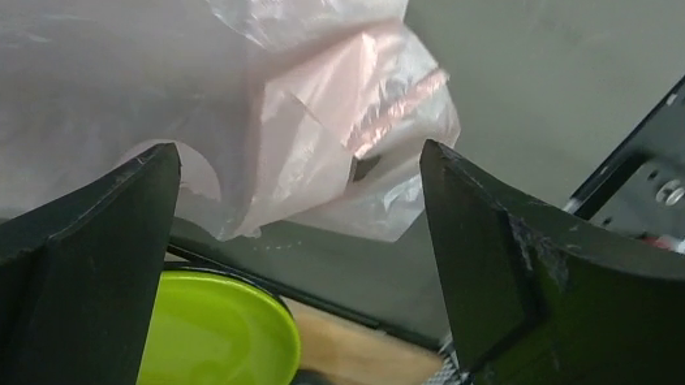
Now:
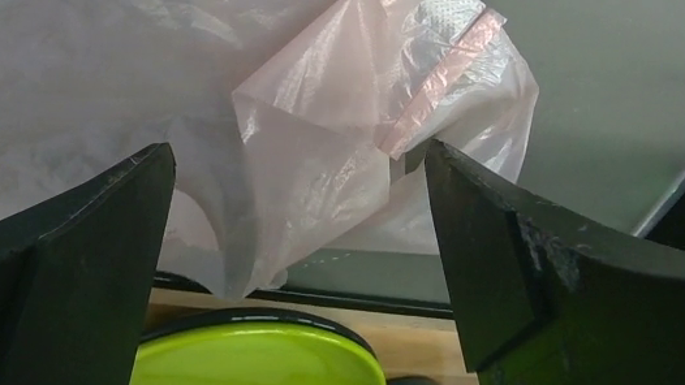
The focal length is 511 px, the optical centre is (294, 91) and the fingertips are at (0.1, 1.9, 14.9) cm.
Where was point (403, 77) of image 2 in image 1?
[376, 101]
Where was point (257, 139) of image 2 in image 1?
[271, 123]
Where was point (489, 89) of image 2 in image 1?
[428, 123]
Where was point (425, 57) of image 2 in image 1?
[393, 91]
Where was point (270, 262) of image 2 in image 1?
[256, 217]
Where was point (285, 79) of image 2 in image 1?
[306, 82]
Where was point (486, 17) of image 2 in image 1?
[437, 73]
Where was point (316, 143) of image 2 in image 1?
[311, 134]
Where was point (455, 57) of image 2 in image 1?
[412, 96]
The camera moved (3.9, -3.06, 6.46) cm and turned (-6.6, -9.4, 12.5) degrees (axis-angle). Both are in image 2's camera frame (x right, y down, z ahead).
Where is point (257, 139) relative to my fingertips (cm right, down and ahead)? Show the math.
In image 1: (271, 123)
Lens distortion: small
With the camera's turn undone = (271, 123) rotated by (6.6, 9.4, -12.5) degrees = (356, 59)
Disparity in x = 356 − 257 = 99 px
Pixels from centre = 356 − 294 = 62 px
Depth = (focal length × move right − pixels from centre × move ahead) / disparity = (511 × 3.9 − 62 × 6.46) / 99 = (1992.9 − 400.52) / 99 = 1592.38 / 99 = 16.1 cm
Right of the camera = (x − centre x) × depth / focal length = (257 − 294) × 16.1 / 511 = -1.2 cm
Down from the camera = (y − centre y) × depth / focal length = (139 − 91) × 16.1 / 511 = 1.5 cm
From the fingertips = (right, down, depth) − fingertips = (-1.2, 1.5, 16.1) − (0.1, 1.9, 14.9) = (-1.3, -0.4, 1.2) cm
Between the fingers? maybe
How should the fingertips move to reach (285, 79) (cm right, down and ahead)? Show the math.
In image 1: (306, 82)
Lens distortion: small
With the camera's turn undone = (306, 82) rotated by (6.6, 9.4, -12.5) degrees = (382, 11)
Disparity in x = 382 − 285 = 97 px
Pixels from centre = 382 − 294 = 88 px
Depth = (focal length × move right − pixels from centre × move ahead) / disparity = (511 × 3.9 − 88 × 6.46) / 97 = (1992.9 − 568.48) / 97 = 1424.42 / 97 = 14.7 cm
Right of the camera = (x − centre x) × depth / focal length = (285 − 294) × 14.7 / 511 = -0.3 cm
Down from the camera = (y − centre y) × depth / focal length = (79 − 91) × 14.7 / 511 = -0.3 cm
From the fingertips = (right, down, depth) − fingertips = (-0.3, -0.3, 14.7) − (0.1, 1.9, 14.9) = (-0.4, -2.2, -0.2) cm
Between the fingers? no
